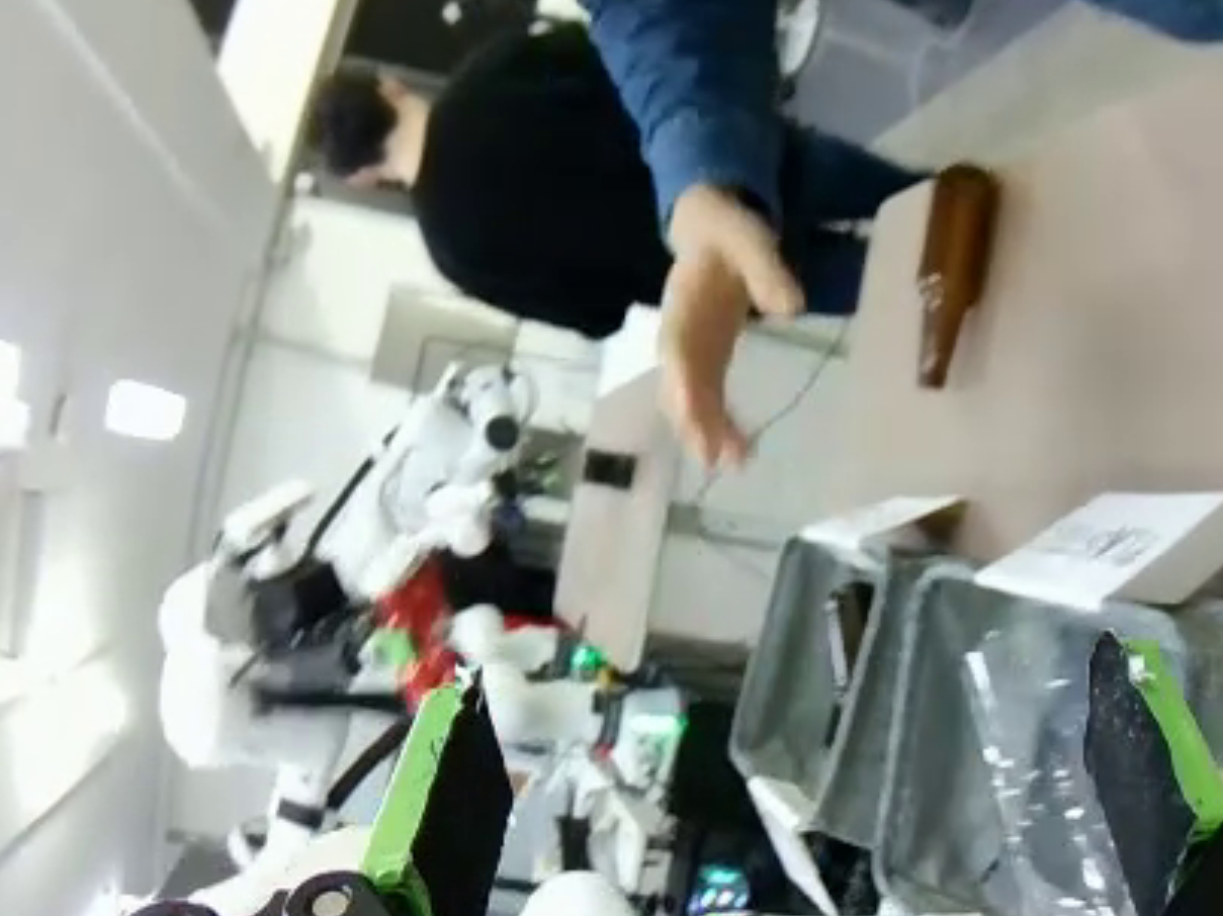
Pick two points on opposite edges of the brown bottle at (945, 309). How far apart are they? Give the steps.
True span ≈ 19.3 cm
Opposite edges: (932, 388), (971, 167)
Span in pixels = √((971 - 932)² + (388 - 167)²) = 224 px
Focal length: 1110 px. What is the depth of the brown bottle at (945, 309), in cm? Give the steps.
Depth = focal length · true span / span in pixels = 1110 · 19.3 / 224 = 95.6 cm
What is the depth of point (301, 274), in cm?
531.3
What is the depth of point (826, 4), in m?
5.021
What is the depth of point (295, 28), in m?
4.969
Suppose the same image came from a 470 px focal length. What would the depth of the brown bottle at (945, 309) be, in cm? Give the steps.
Depth = focal length · true span / span in pixels = 470 · 19.3 / 224 = 40.5 cm
